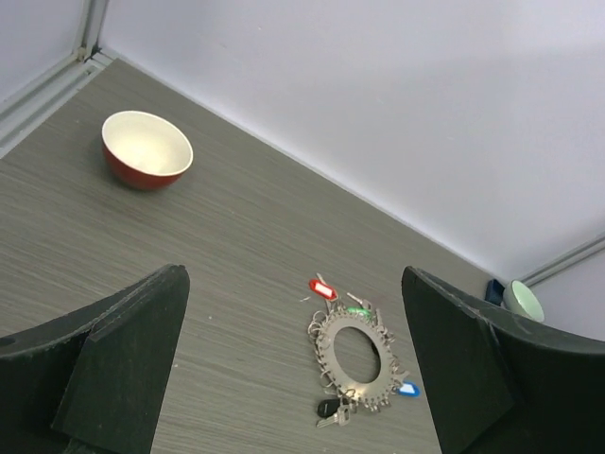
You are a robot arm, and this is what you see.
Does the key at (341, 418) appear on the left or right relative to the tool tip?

right

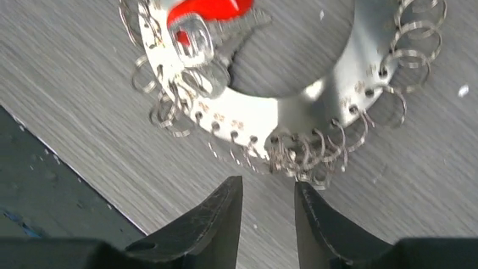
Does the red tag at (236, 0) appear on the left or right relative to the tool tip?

left

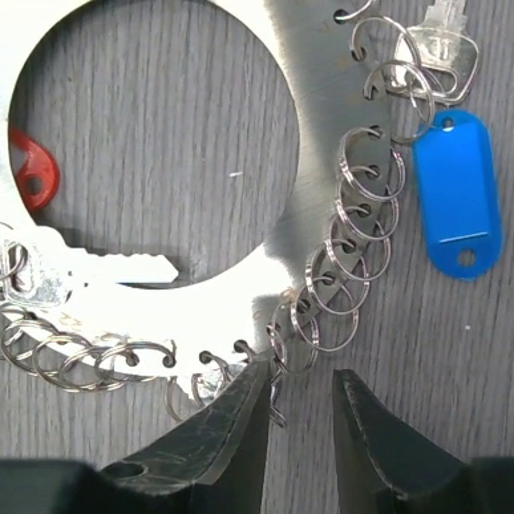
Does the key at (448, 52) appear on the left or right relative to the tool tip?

right

